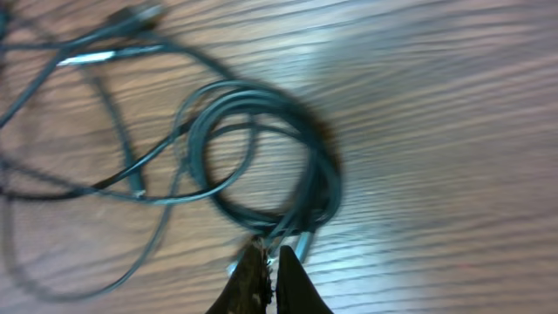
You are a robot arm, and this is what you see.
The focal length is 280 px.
I want the depth gap: how far behind the spot at pixel (417, 78) is the spot at pixel (217, 267)?
(A) 6.0 centimetres
(B) 9.2 centimetres
(A) 6.0 centimetres
Not the pixel distance, the real one: how far is the spot at pixel (417, 78) from the spot at pixel (350, 140)?
(A) 4.8 centimetres
(B) 3.2 centimetres
(C) 10.9 centimetres
(D) 7.2 centimetres
(A) 4.8 centimetres
Which one is more in the foreground, the spot at pixel (527, 186) or the spot at pixel (413, 274)?
(A) the spot at pixel (527, 186)
(B) the spot at pixel (413, 274)
(A) the spot at pixel (527, 186)
How far off is the spot at pixel (413, 274) from the spot at pixel (171, 85)?
(A) 37.6 centimetres
(B) 19.6 centimetres
(B) 19.6 centimetres
Give an estimate of the distance between the spot at pixel (527, 186) and the spot at pixel (506, 288).
(A) 6.7 centimetres
(B) 10.8 centimetres
(C) 17.4 centimetres
(D) 4.1 centimetres
(A) 6.7 centimetres
The spot at pixel (171, 85) — depth?
(A) 11.1 centimetres
(B) 17.7 centimetres
(B) 17.7 centimetres
